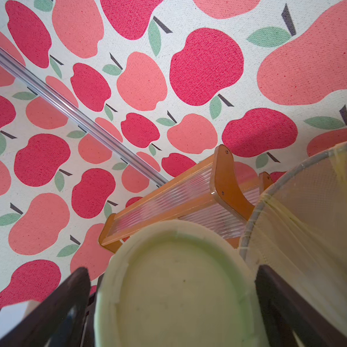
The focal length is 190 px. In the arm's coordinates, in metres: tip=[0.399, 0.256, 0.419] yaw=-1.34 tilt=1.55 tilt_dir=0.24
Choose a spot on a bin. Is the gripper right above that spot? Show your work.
Bin: at (312, 162)
Where the gripper would land: (171, 278)
Gap right in the picture ≈ 0.104 m
Gap up in the picture ≈ 0.146 m
Picture right, in the arm's axes = (cos(yaw), sin(yaw)) = (cos(-1.34), sin(-1.34)) = (0.229, -0.973)
Picture up, in the arm's axes = (-sin(yaw), cos(yaw)) = (0.973, 0.229)
Move = gap right × picture right + gap up × picture up = 0.104 × (0.229, -0.973) + 0.146 × (0.973, 0.229) = (0.166, -0.068) m
Target = tip + move = (0.399, 0.256) + (0.166, -0.068) = (0.565, 0.188) m
Distance to move = √(0.166² + (-0.068)²) = 0.179 m
Lined up (within 0.02 m)? 0.179 ≥ 0.02, so no
